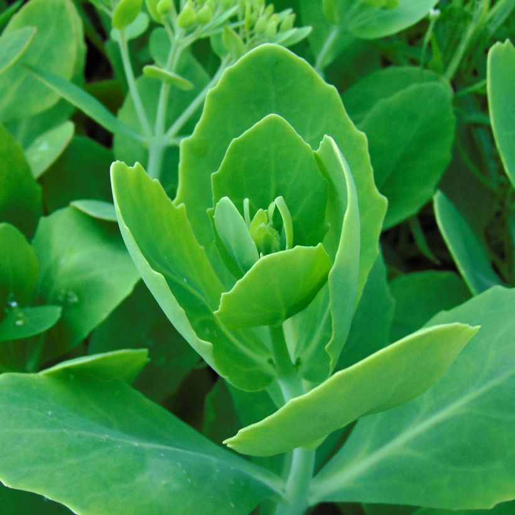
The broad oval leaf at column 358, row 391 and the light green leaf at column 293, row 107 are 8.2 cm apart.
The pale green stem at column 133, row 85 lies at a distance from the leaf rosette at column 260, row 225 of about 10.5 cm.
The range from the camera to the leaf rosette is 24.2 cm.
The light green leaf at column 293, row 107 is farther from the camera than the broad oval leaf at column 358, row 391 by 4.9 cm.
Between the spot at column 252, row 397 and the spot at column 132, row 153, the one lying at greater depth is the spot at column 132, row 153.
Seen from the camera, the pale green stem at column 133, row 85 lies at a depth of 32.8 cm.
The segment joining the spot at column 333, row 348 and the spot at column 252, row 397 has a length of 6.5 cm.
